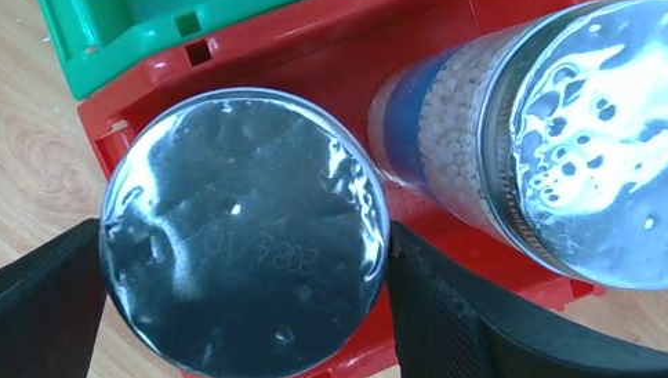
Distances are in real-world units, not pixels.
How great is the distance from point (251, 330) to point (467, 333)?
0.048 m

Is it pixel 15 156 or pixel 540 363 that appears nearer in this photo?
pixel 540 363

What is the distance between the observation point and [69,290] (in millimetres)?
114

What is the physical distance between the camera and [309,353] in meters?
0.121

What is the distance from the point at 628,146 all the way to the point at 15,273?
0.375 feet

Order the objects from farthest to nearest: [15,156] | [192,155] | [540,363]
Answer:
[15,156]
[192,155]
[540,363]

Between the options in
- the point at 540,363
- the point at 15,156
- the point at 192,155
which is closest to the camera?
the point at 540,363

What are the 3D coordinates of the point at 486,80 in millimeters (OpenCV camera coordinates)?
(32, -23, 128)

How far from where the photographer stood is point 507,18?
9.16 inches

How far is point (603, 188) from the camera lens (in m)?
0.117

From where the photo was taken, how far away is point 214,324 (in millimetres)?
117

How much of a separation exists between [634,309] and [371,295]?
0.698 ft

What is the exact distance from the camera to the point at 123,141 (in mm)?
213

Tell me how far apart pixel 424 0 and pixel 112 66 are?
0.370ft

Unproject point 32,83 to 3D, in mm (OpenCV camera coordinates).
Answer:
(-134, -47, 248)

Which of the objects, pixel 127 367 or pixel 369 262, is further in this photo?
pixel 127 367

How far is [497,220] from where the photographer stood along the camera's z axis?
13.0 cm

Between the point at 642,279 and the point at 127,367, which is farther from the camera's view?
the point at 127,367

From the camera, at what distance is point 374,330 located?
205mm

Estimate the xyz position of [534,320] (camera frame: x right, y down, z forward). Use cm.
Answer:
(2.8, 1.9, 8.9)

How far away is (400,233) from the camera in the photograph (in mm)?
134

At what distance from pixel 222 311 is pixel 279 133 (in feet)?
0.121

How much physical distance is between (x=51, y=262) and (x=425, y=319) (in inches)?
2.75
